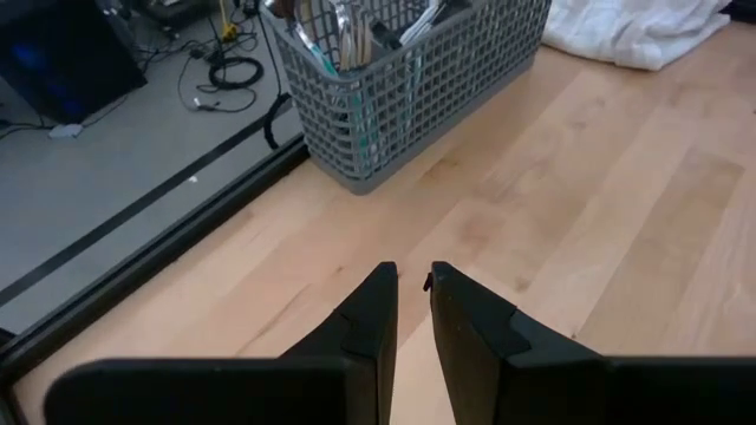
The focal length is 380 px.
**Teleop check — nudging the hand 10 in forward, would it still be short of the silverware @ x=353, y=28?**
Nope

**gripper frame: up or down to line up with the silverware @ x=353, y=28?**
It's up.

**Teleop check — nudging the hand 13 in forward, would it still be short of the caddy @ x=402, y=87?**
Nope

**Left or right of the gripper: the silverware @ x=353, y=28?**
Looks like left.

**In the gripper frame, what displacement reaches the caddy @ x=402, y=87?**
Move 0.3 in right, 1.9 in up and 9.7 in forward.

